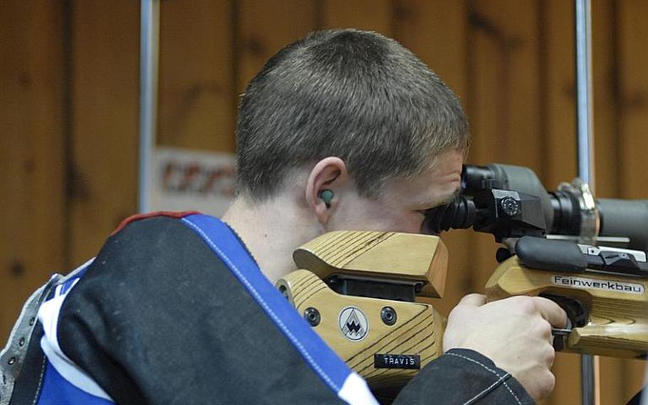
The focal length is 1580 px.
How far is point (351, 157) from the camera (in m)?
1.480
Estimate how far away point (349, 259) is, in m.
1.408
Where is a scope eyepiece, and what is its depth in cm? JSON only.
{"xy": [451, 215], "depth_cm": 155.5}
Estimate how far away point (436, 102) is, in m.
1.537
